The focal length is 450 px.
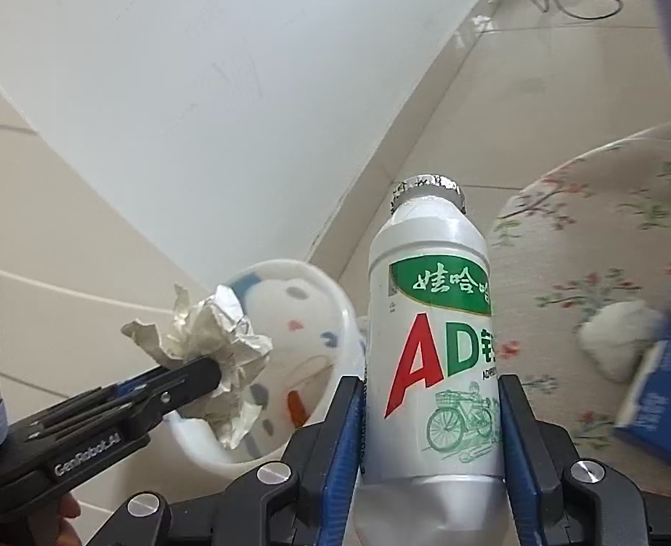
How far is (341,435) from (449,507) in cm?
2.9

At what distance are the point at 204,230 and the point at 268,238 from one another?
0.375 feet

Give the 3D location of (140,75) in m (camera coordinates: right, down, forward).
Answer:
(-0.251, -0.236, 0.476)

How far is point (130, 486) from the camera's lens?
15.66 inches

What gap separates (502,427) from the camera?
0.096 metres

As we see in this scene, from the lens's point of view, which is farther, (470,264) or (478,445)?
(470,264)

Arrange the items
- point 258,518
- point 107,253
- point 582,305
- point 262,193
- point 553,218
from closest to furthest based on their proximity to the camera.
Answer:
point 258,518 → point 582,305 → point 553,218 → point 107,253 → point 262,193

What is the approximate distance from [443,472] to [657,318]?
16.5 cm

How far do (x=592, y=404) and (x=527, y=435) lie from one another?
0.457ft

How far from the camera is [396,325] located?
4.39 inches

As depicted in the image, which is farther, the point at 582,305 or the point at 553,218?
the point at 553,218

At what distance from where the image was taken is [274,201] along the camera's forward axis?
26.50 inches

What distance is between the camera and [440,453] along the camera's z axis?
9.1 centimetres

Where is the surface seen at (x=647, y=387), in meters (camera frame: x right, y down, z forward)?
(0.127, 0.049, 0.148)

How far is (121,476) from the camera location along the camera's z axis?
392 millimetres

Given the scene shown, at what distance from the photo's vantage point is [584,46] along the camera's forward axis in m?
0.825

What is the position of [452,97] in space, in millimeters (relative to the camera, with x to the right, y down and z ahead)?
(252, -401, 935)

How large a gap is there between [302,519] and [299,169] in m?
0.661

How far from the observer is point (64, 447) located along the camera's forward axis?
0.140 meters

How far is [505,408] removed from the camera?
0.098m

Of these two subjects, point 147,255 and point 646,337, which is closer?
point 646,337

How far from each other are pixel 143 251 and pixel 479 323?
0.389 m

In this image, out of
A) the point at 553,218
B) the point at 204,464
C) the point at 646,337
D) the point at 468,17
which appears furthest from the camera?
the point at 468,17
